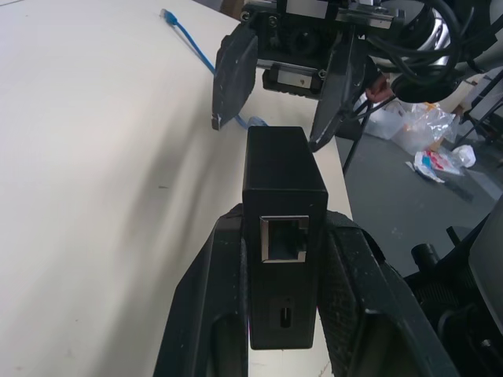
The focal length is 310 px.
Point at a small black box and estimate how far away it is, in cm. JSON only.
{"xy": [285, 196], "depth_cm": 7.4}
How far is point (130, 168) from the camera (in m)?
0.229
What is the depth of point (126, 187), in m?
0.214
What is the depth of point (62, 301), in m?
0.147
